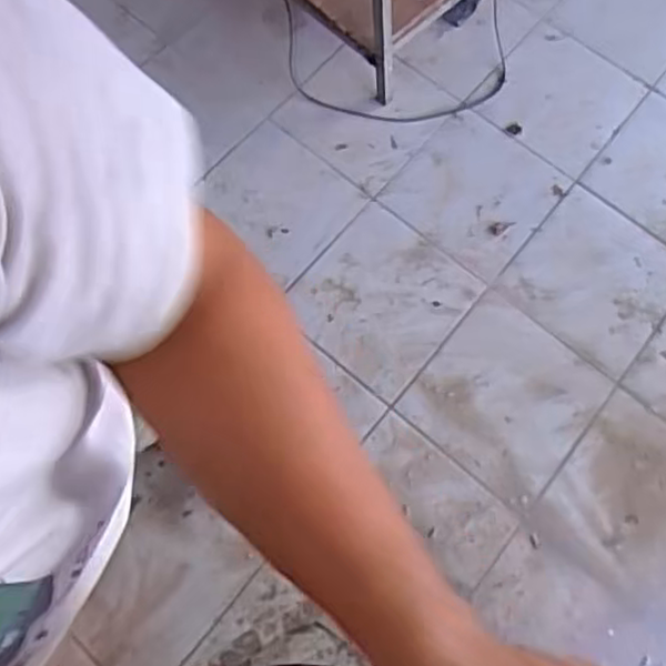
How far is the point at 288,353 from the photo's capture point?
383mm

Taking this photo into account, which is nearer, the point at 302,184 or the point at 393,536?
the point at 393,536

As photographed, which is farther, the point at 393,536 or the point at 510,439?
the point at 510,439

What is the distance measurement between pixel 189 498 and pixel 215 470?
1.051m

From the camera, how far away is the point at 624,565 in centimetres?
131.4

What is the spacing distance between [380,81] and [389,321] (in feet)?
1.638

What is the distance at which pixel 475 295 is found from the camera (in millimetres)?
1457

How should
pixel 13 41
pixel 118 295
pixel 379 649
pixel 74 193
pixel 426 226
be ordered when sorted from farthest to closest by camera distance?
pixel 426 226
pixel 379 649
pixel 118 295
pixel 74 193
pixel 13 41

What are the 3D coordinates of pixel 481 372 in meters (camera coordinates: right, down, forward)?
(0.279, 0.067, 1.423)

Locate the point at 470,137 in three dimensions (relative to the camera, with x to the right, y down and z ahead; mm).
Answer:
(293, -418, 1561)

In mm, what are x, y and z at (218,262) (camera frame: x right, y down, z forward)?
(-55, -37, 388)

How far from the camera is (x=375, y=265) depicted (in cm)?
151.6

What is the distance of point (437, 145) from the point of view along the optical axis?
5.114 feet

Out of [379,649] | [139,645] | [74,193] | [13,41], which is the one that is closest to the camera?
[13,41]

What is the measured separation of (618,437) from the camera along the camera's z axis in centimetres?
136.6

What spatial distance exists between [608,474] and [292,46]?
3.797 ft

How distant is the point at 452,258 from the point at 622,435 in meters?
0.454

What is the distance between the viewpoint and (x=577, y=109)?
155.4 centimetres

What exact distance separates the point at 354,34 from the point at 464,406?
30.24 inches

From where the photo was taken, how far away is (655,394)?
1.382 metres

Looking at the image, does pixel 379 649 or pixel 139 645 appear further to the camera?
pixel 139 645

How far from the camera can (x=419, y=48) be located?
166.3 cm

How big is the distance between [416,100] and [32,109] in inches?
57.24
